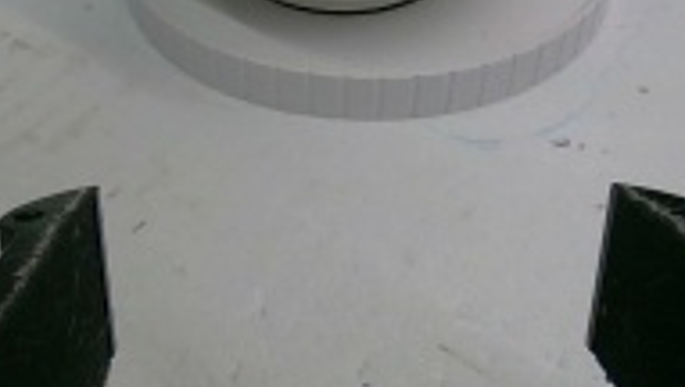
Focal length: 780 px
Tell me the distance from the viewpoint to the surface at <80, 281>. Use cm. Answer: 9.9 cm
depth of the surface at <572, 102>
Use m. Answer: 0.241 m
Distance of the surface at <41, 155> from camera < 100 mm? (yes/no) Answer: no
